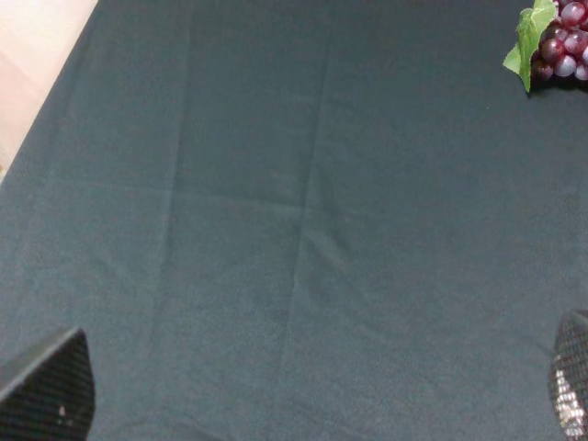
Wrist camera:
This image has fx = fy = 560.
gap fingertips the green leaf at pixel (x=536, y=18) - 44 cm.
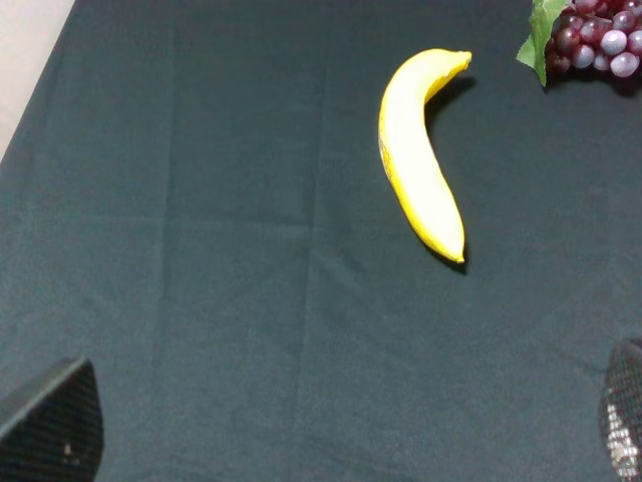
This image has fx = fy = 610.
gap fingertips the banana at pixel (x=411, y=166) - 29 cm.
